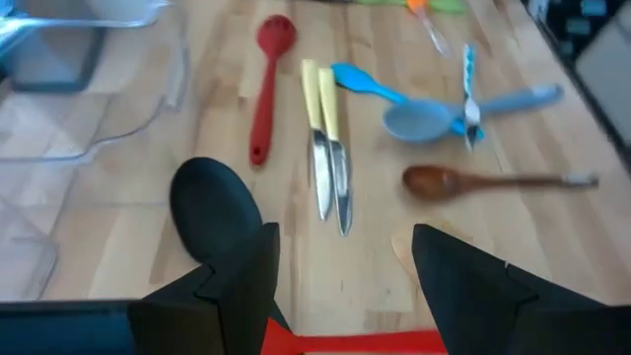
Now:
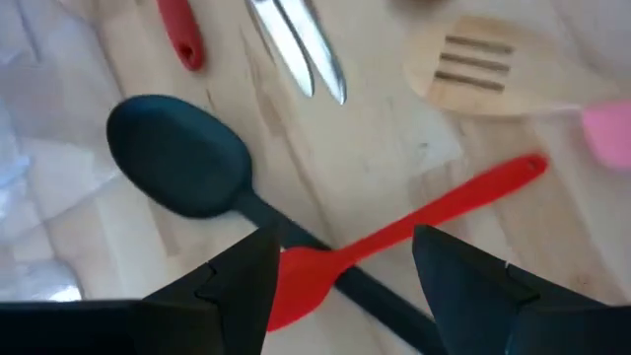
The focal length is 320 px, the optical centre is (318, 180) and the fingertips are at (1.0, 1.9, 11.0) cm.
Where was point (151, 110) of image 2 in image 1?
[212, 173]
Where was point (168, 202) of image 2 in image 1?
[182, 238]
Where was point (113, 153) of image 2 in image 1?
[169, 186]
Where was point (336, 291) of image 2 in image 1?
out of view
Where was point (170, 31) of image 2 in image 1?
[252, 134]
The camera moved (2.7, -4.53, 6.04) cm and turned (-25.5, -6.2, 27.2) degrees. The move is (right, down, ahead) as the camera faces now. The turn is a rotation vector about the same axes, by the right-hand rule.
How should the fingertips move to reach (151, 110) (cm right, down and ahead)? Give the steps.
Same point in image 1: (212, 173)
Lens distortion: small
With the camera's turn undone = (212, 173) rotated by (25.5, 6.2, -27.2) degrees = (216, 74)
Parallax in x = 216 - 151 = 65 px
Pixels from centre = 216 - 318 = -102 px
Depth = (focal length * move right - pixels from centre * move ahead) / parallax = (320 * 2.7 - (-102) * 6.04) / 65 = (864 - (-616.08)) / 65 = 1480.08 / 65 = 22.8 cm
Right of the camera = (x - centre x) * depth / focal length = (151 - 318) * 22.8 / 320 = -11.9 cm
Down from the camera = (y - centre y) * depth / focal length = (110 - 180) * 22.8 / 320 = -5.0 cm
From the fingertips = (right, down, depth) - fingertips = (-11.9, -5.0, 22.8) - (1.0, 1.9, 11.0) = (-12.9, -6.9, 11.8) cm
Between the fingers? no
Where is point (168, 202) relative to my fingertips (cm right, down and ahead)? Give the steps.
Same point in image 1: (182, 238)
Lens distortion: small
With the camera's turn undone = (182, 238) rotated by (25.5, 6.2, -27.2) degrees = (229, 145)
Parallax in x = 229 - 168 = 61 px
Pixels from centre = 229 - 318 = -89 px
Depth = (focal length * move right - pixels from centre * move ahead) / parallax = (320 * 2.7 - (-89) * 6.04) / 61 = (864 - (-537.56)) / 61 = 1401.56 / 61 = 23.0 cm
Right of the camera = (x - centre x) * depth / focal length = (168 - 318) * 23.0 / 320 = -10.8 cm
Down from the camera = (y - centre y) * depth / focal length = (202 - 180) * 23.0 / 320 = 1.6 cm
From the fingertips = (right, down, depth) - fingertips = (-10.8, 1.6, 23.0) - (1.0, 1.9, 11.0) = (-11.8, -0.3, 12.0) cm
Between the fingers? no
